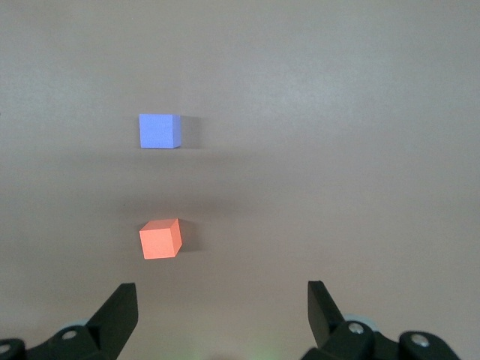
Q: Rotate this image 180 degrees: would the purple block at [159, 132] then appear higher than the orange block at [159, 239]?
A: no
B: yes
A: A
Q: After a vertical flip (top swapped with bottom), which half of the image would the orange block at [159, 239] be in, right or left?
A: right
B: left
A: B
